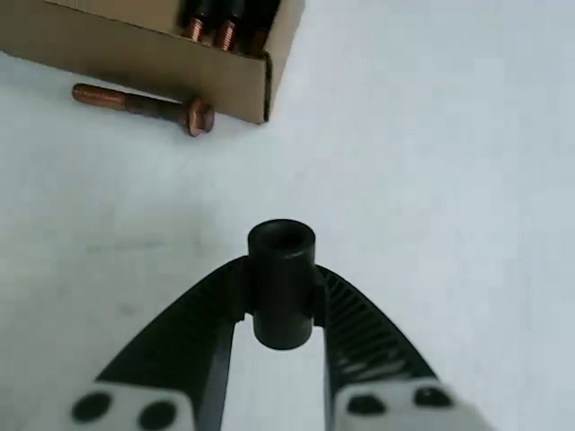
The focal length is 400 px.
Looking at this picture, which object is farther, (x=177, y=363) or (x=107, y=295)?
(x=107, y=295)

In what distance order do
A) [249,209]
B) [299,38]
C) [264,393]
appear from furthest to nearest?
[299,38]
[249,209]
[264,393]

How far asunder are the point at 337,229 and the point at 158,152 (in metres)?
0.102

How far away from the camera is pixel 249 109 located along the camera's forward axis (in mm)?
216

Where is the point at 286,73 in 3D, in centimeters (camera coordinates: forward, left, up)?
(23.8, 0.6, 8.4)

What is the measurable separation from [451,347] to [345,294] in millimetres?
106

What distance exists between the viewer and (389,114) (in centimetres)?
23.5

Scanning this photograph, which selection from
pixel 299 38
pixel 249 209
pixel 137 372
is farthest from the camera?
pixel 299 38

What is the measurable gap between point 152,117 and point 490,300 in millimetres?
200

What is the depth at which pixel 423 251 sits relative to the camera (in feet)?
0.683

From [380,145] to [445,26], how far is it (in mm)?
100

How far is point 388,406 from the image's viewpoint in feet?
0.243

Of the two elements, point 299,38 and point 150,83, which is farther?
point 299,38

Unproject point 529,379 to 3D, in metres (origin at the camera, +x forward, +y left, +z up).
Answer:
(0.191, -0.110, -0.077)

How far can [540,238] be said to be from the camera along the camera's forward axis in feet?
0.711

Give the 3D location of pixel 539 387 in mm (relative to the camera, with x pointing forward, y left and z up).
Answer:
(190, -114, -81)

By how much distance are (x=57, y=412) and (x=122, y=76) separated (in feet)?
0.625

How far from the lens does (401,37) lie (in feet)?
0.833

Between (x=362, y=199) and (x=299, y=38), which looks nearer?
(x=362, y=199)

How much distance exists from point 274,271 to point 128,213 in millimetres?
117

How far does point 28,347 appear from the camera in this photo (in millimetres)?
177

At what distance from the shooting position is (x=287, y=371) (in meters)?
0.183

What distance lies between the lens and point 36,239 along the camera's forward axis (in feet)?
0.633
